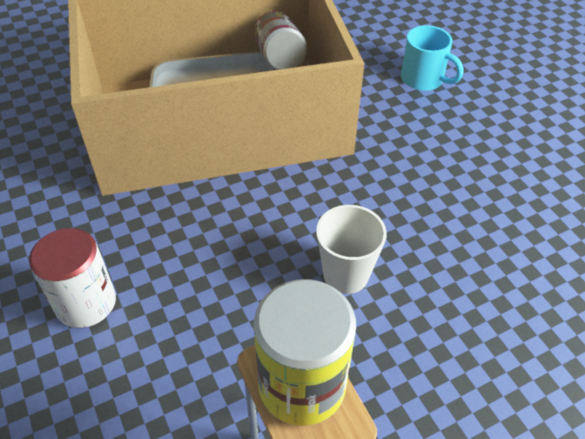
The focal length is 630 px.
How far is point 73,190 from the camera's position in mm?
924

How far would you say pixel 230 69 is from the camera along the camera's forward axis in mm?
1044

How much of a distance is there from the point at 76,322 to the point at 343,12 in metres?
0.786

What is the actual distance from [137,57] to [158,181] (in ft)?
0.827

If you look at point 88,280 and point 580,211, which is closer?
point 88,280

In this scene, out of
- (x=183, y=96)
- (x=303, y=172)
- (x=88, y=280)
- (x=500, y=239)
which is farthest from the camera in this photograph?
(x=303, y=172)

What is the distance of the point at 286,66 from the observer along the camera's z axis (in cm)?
94.9

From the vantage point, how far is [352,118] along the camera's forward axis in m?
0.916

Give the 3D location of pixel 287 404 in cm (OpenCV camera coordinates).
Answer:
(-0.4, 14.2, 48.5)

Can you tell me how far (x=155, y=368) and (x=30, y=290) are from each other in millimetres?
204

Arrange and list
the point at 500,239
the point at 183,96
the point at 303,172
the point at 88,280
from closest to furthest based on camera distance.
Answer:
1. the point at 88,280
2. the point at 183,96
3. the point at 500,239
4. the point at 303,172

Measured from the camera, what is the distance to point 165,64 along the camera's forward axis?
1045mm

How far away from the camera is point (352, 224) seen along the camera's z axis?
2.638 ft

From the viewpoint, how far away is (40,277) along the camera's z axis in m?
0.699

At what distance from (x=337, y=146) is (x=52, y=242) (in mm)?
433

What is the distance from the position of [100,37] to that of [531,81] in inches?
28.71

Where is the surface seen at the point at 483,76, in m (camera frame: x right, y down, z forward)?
(0.337, -0.253, 1.103)

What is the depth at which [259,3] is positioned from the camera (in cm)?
102.2

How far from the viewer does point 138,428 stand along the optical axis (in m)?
0.699

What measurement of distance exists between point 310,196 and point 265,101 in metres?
0.154

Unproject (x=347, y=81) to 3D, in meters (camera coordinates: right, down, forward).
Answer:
(0.076, -0.189, 0.862)

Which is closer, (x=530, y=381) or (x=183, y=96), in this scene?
(x=530, y=381)

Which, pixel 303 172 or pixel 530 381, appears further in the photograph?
pixel 303 172
